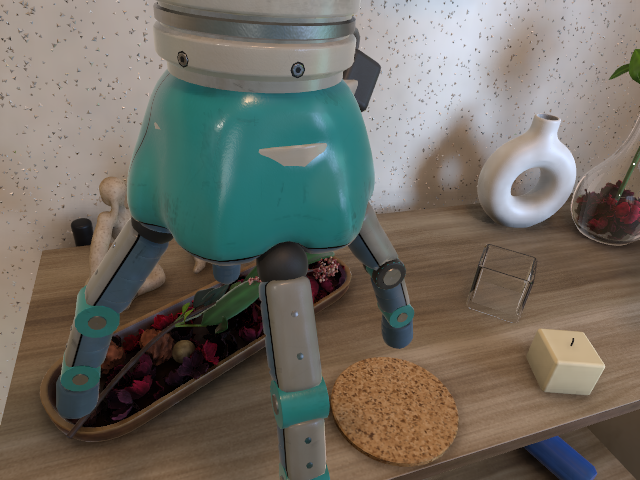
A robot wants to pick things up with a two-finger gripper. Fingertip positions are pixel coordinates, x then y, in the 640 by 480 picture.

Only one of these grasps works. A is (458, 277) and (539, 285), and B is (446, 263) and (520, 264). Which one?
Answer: A

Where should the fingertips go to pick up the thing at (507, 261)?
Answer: [[464, 274], [537, 298]]

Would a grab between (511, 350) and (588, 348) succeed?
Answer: Yes

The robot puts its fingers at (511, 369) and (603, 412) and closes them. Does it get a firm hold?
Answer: No

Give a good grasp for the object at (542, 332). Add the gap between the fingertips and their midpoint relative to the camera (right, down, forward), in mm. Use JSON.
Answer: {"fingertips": [[519, 347], [606, 384]], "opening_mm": 71, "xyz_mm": [210, 109, 406]}

